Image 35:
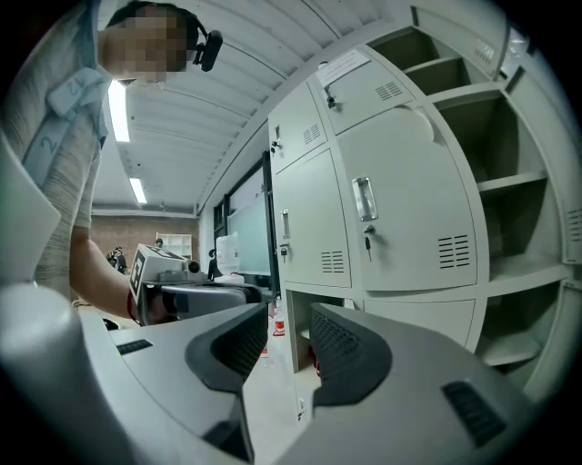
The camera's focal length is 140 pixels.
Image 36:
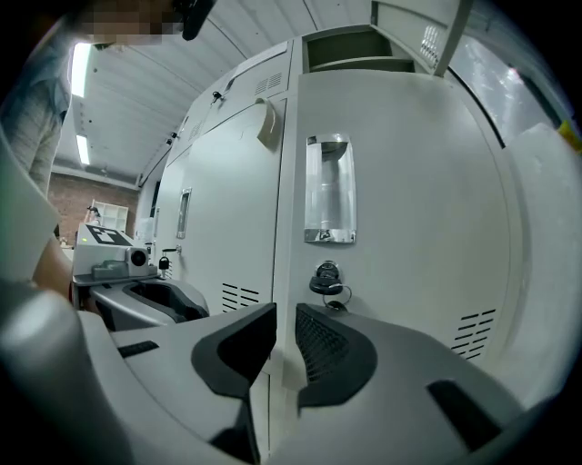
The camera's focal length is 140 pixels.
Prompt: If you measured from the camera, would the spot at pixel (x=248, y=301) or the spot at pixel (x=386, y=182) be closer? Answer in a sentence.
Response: The spot at pixel (x=386, y=182) is closest.

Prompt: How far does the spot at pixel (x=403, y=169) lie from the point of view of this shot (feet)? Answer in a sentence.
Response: The spot at pixel (x=403, y=169) sits about 0.3 feet away.

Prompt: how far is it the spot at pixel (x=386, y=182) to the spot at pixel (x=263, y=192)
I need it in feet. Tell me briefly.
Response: Roughly 0.4 feet in a straight line.

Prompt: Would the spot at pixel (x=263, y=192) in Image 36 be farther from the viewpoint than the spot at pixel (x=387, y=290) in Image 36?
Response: Yes

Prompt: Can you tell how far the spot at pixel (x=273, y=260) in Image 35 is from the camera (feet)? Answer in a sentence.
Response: I'd say 5.6 feet.

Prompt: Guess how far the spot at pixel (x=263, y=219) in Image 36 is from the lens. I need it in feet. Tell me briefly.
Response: 0.5 feet, roughly.

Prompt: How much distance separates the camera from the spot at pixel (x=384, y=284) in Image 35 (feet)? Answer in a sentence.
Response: That's 0.9 feet.

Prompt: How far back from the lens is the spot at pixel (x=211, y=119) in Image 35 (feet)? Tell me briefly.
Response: 4.4 feet or so.

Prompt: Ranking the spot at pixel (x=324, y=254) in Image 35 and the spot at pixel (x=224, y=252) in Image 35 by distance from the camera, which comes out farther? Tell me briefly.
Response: Probably the spot at pixel (x=224, y=252) in Image 35.

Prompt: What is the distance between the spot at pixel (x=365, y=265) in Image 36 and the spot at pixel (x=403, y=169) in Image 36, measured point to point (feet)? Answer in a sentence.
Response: It's about 0.3 feet.

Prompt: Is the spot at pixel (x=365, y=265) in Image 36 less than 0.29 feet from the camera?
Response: No

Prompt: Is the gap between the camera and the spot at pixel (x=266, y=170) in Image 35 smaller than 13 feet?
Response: Yes

